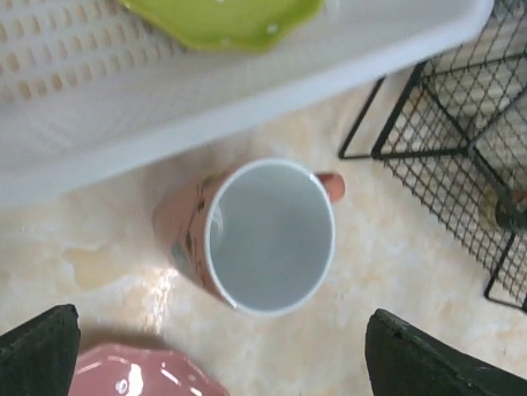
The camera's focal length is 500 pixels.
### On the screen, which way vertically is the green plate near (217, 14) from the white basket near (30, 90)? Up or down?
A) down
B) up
B)

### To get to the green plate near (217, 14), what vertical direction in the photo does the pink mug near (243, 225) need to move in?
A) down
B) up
B)

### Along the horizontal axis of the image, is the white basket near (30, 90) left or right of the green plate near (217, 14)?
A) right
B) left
B)

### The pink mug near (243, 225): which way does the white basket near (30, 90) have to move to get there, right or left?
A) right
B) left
A)

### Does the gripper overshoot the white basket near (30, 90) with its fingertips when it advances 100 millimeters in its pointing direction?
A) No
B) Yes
A)

